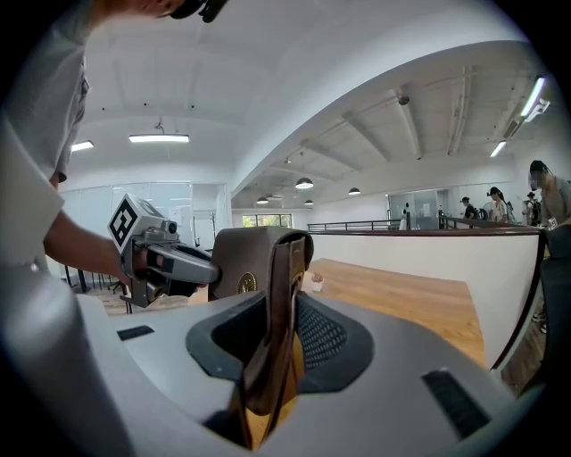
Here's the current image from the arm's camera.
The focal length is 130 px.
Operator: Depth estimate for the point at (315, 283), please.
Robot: 60.8 cm from the camera.
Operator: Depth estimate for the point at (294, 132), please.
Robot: 143.3 cm from the camera.
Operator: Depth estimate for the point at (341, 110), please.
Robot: 103.5 cm from the camera.
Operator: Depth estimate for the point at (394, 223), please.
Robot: 488.7 cm from the camera.
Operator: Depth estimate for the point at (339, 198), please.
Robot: 604.2 cm from the camera.
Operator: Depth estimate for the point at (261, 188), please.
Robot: 593.6 cm from the camera.
